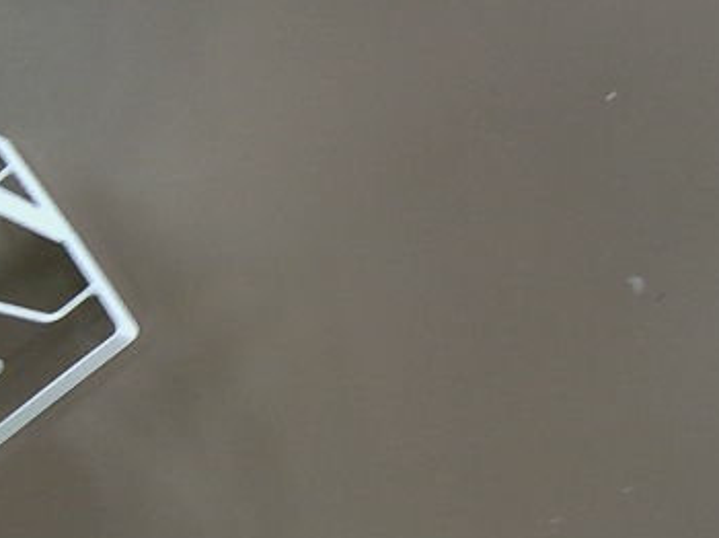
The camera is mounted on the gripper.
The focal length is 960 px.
Operator: Estimate depth: the spot at (134, 315).
Robot: 18.2 inches
Operator: Estimate depth: the spot at (23, 1).
Robot: 20.6 inches
Operator: Give me the depth of the spot at (331, 194).
Robot: 17.6 inches
Operator: I want to know how far the spot at (533, 21) is from the camera.
Robot: 17.3 inches
Operator: What is the distance between the spot at (134, 315) and the spot at (533, 21), measured point to point?
Robot: 9.1 inches
Operator: The spot at (266, 493) is how far from the camera?
Robot: 16.6 inches
Operator: How far from the spot at (331, 194) is the spot at (266, 493)?
Robot: 5.5 inches
Operator: From the camera, how far is the spot at (685, 81)?
Robot: 16.2 inches
